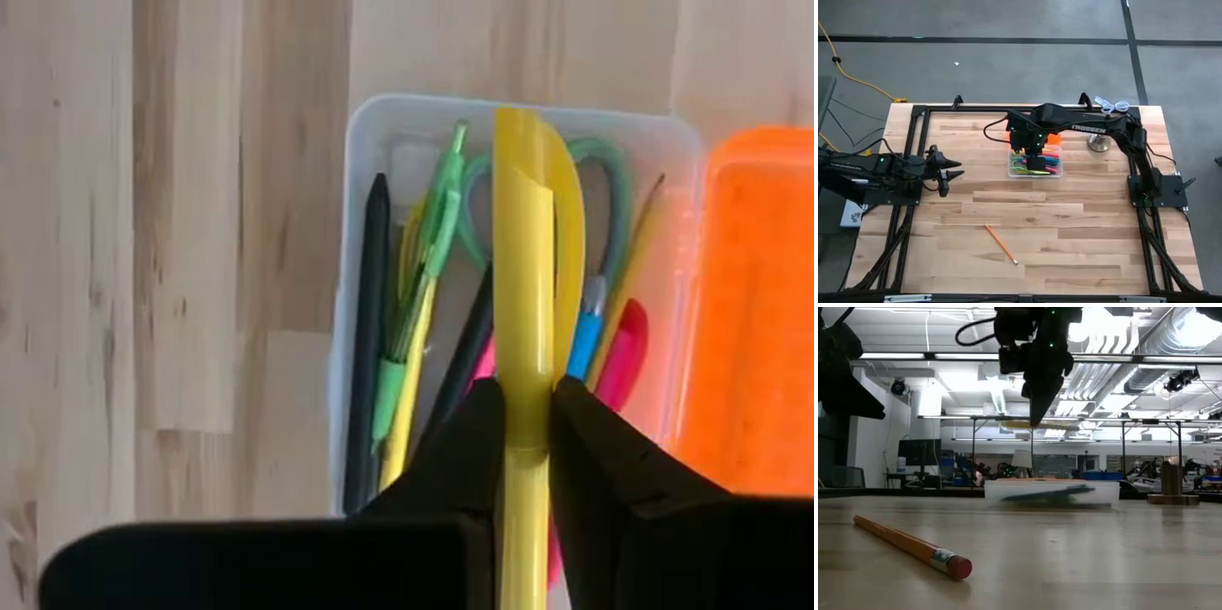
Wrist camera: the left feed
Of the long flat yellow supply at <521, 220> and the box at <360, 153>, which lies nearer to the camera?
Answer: long flat yellow supply
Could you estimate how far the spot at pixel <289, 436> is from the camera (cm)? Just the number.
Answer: 25.5
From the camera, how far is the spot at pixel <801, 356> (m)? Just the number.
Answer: 0.224
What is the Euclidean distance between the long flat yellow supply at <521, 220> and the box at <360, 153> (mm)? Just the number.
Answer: 155
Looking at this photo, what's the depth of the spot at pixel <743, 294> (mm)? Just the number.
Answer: 225
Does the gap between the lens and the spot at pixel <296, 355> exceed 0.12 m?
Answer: yes
